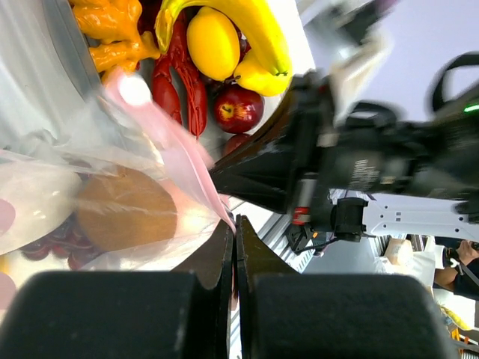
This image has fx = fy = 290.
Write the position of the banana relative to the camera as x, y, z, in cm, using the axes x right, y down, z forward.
2.2, -17.4, 34.9
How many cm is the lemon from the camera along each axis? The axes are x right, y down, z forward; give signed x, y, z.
-3.5, -17.4, 36.5
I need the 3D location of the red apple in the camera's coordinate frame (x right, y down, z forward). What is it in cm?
-0.3, -10.9, 42.8
